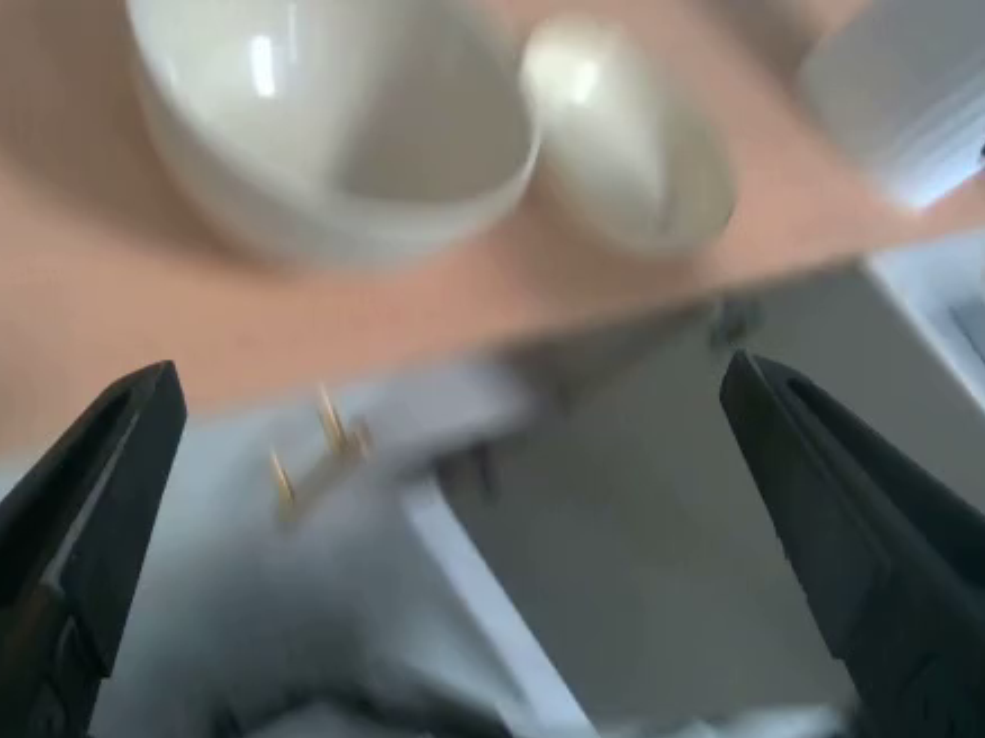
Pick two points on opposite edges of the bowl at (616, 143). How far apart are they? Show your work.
Physical span ~ 13.6 cm
Edges: (529, 46), (705, 242)
Span in pixels = sqrt((705 - 529)**2 + (242 - 46)**2) = 263 px
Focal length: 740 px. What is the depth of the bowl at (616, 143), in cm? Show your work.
Depth = focal length * physical span / span in pixels = 740 * 13.6 / 263 = 38.3 cm
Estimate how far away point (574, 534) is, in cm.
72.9
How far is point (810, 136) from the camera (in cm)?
47.4
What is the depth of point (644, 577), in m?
0.670
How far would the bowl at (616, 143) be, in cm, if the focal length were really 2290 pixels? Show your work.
Depth = focal length * physical span / span in pixels = 2290 * 13.6 / 263 = 118.4 cm
